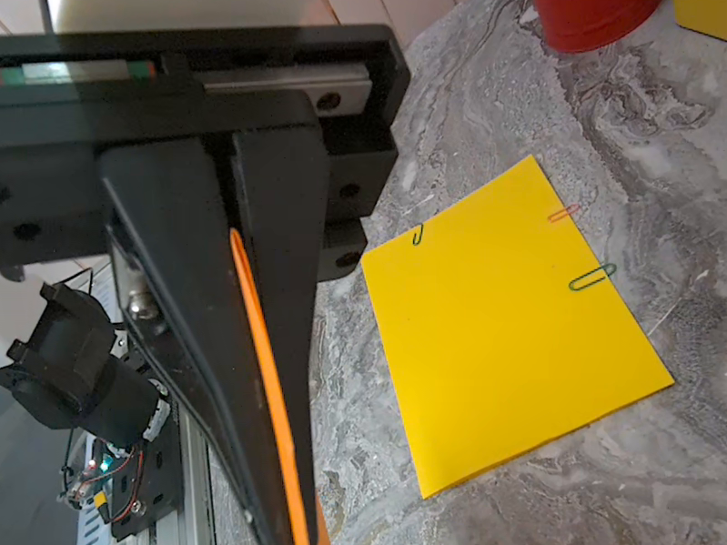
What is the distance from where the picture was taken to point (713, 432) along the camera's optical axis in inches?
11.77

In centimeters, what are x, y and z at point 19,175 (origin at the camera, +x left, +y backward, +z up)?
(6.6, -11.7, 1.7)

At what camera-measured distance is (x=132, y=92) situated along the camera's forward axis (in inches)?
4.71

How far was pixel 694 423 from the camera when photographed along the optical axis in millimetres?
306

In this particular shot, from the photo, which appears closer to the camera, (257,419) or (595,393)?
(257,419)

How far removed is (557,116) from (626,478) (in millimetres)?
282

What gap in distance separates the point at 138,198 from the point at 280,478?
5.5 cm

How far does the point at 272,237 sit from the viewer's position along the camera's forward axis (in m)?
0.121

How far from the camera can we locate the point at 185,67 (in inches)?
4.91

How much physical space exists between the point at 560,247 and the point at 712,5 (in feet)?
0.585

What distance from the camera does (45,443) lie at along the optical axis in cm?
61.6

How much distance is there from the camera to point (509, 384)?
373 mm

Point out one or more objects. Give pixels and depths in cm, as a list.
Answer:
- dark green clip [418,233]: 49.9 cm
- orange-red clip [565,213]: 43.1 cm

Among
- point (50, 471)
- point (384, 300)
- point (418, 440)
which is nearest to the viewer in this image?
point (418, 440)

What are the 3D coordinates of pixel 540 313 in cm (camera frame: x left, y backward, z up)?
(-11.2, -39.3, -2.6)

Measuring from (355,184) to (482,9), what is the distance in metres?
0.539

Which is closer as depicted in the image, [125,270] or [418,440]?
[125,270]

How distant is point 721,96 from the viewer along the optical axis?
0.422 meters
